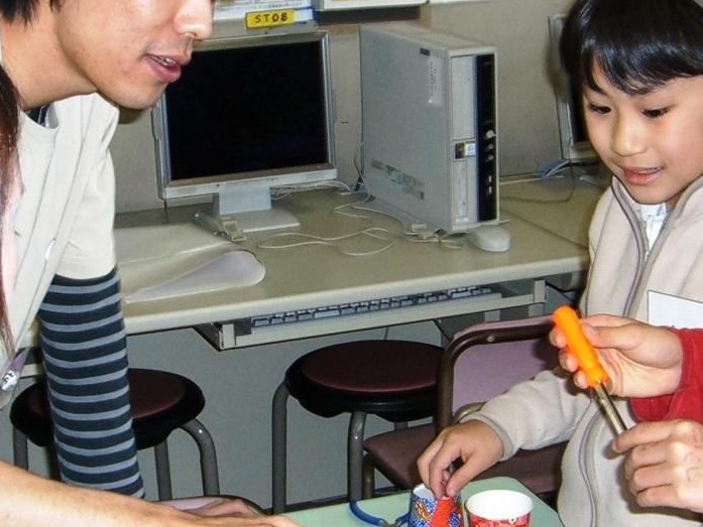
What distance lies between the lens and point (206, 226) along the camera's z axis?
3070 millimetres

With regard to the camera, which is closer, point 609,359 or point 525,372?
point 609,359

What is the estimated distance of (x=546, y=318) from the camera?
239 centimetres

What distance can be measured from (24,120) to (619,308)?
76cm

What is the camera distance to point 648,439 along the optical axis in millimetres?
1158

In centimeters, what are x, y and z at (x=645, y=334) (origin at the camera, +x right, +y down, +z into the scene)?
(30, 7, 141)

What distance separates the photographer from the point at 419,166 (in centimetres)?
302

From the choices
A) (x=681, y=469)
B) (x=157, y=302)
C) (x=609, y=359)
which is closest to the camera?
(x=681, y=469)

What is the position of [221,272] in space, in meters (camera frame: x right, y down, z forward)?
(-0.25, 0.02, 2.73)

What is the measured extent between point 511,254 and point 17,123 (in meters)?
2.06

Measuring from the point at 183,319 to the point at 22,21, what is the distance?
0.99 meters

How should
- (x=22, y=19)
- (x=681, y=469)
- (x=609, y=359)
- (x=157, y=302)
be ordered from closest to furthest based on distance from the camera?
(x=681, y=469) → (x=609, y=359) → (x=22, y=19) → (x=157, y=302)

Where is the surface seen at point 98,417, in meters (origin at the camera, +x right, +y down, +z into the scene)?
(-0.32, 0.20, 1.78)

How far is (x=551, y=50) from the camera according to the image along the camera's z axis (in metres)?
3.43

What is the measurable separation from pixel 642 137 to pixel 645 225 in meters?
0.13

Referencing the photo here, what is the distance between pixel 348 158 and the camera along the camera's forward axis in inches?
133

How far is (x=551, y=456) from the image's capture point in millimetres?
2510

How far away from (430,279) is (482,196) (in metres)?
0.30

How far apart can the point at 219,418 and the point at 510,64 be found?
3.67ft

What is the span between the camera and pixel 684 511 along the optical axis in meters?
1.56

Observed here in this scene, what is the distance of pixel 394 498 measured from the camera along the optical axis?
1.71 m

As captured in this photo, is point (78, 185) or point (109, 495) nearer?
point (109, 495)
